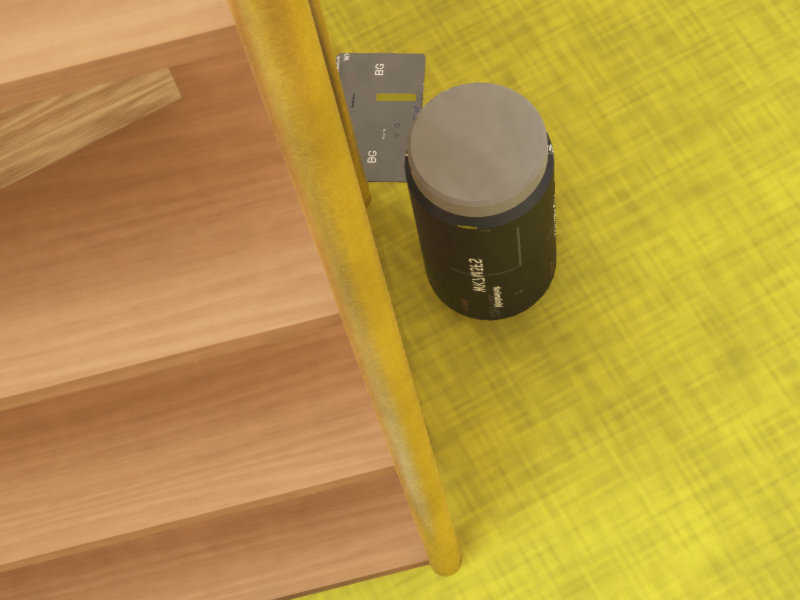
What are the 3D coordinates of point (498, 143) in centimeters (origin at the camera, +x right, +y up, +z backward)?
(4.7, 7.5, -74.8)

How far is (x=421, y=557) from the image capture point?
31.89 inches

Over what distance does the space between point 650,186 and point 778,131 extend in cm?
8.1

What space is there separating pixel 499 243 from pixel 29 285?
0.308m

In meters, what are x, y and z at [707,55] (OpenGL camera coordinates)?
(0.180, 0.143, -0.919)

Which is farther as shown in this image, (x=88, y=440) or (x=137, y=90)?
(x=88, y=440)

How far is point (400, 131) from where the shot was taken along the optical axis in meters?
0.919

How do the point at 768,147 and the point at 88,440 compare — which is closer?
the point at 88,440

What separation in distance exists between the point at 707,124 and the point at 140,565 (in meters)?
0.402

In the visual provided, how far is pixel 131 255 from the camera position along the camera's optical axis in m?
0.517

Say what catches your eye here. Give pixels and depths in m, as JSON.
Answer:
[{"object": "card", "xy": [382, 107], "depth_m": 0.926}]

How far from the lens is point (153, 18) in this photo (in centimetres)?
35.0

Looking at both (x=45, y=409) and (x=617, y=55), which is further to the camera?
(x=617, y=55)

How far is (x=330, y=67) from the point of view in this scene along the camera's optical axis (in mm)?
763

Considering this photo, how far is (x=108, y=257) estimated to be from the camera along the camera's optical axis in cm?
51.7

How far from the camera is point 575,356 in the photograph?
0.855 m

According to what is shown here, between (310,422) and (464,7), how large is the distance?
371mm

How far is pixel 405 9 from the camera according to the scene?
95.2 centimetres
